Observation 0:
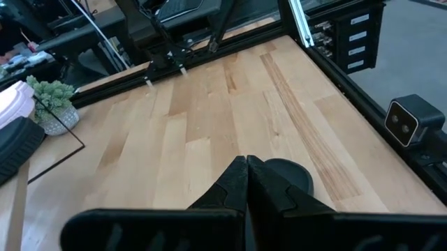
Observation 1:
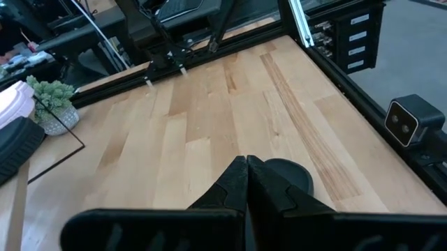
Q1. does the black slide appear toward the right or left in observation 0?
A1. left

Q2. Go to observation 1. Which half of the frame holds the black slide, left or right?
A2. left

